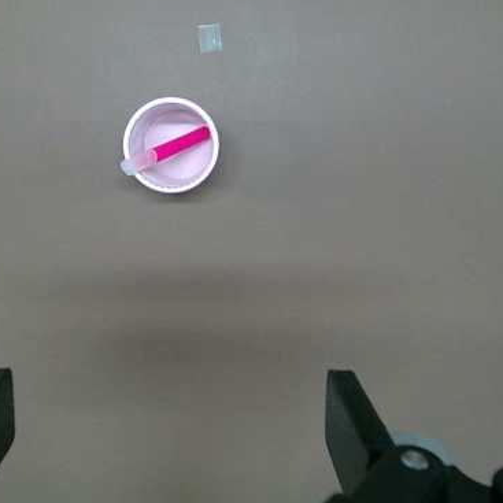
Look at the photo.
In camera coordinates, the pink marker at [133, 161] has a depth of 49.7 cm.
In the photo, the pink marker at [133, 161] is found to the left of the gripper.
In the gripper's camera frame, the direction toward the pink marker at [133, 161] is up.
